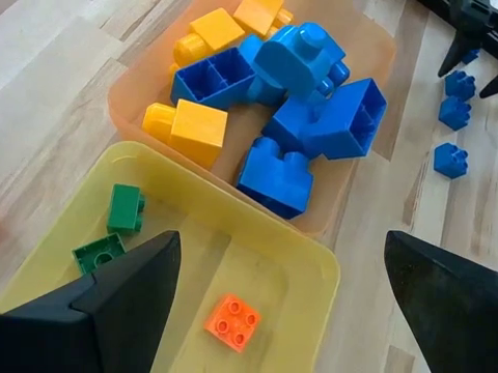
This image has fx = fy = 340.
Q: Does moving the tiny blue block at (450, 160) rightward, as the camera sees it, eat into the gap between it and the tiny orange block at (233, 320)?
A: No
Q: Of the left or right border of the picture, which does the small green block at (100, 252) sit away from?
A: Right
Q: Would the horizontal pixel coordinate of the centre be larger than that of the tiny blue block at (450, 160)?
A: No
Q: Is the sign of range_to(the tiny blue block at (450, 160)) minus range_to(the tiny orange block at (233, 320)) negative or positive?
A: Positive
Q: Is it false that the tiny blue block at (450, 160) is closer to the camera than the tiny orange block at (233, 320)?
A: Yes
